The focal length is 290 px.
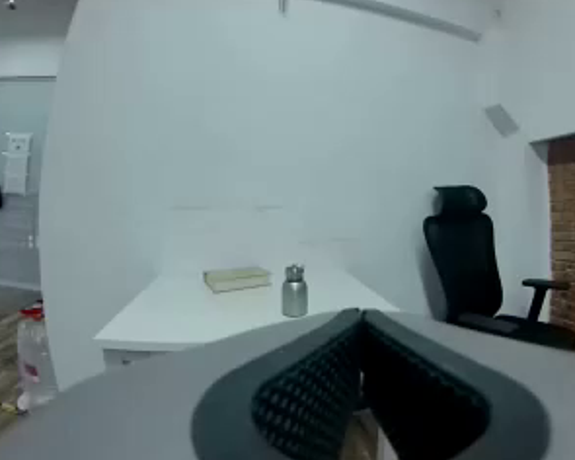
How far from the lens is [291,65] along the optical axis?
1.273m

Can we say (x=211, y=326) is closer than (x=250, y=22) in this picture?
Yes

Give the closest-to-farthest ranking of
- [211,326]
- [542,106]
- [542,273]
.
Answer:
[211,326] → [542,106] → [542,273]

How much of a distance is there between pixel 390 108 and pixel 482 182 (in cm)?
72.7

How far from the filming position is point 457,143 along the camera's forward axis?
1.418 meters

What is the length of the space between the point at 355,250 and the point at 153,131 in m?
1.061

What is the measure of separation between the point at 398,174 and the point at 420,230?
321mm

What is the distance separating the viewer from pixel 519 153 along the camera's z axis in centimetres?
134.9

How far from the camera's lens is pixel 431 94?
1373mm

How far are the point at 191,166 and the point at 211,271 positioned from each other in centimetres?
44.8

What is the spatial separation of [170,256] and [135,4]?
1.200m

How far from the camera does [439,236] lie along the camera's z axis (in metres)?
1.295

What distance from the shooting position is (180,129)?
49.03 inches

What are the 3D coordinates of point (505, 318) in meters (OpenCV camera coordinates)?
(1.153, 0.550, 1.346)

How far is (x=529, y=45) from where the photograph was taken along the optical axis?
114.7cm

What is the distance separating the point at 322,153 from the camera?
4.360 ft

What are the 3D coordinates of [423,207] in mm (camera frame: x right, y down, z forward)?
(702, -100, 1418)

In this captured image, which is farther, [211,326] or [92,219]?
[92,219]

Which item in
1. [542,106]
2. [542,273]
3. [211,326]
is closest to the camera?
[211,326]

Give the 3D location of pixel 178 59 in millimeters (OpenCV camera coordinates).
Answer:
(-536, -748, 1211)

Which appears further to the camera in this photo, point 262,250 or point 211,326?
point 262,250

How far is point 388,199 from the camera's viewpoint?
1388 millimetres

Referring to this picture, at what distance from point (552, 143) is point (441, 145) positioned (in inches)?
30.22
